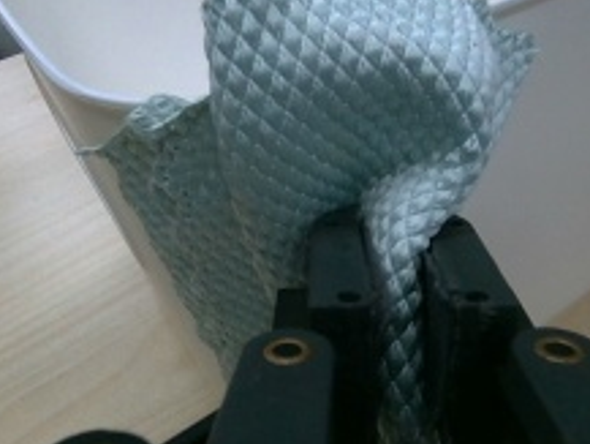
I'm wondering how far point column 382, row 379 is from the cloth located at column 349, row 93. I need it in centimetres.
4.3 cm
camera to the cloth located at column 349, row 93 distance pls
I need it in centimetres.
8.9 cm
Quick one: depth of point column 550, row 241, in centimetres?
18.4 cm
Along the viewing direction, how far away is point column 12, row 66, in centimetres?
47.2 cm
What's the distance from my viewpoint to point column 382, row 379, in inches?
3.4 in
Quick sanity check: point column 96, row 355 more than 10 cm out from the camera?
Yes
